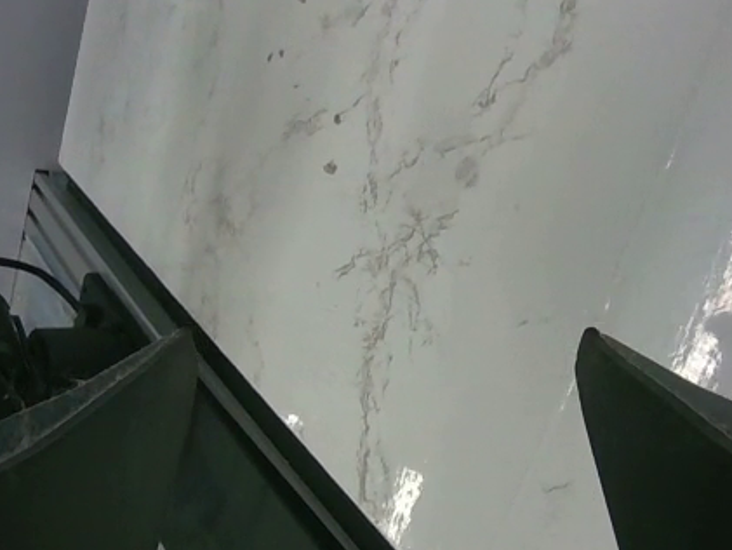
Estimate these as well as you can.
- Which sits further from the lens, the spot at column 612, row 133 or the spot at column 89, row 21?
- the spot at column 89, row 21
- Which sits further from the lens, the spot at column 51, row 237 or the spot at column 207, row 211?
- the spot at column 51, row 237
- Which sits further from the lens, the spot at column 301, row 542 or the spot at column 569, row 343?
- the spot at column 301, row 542
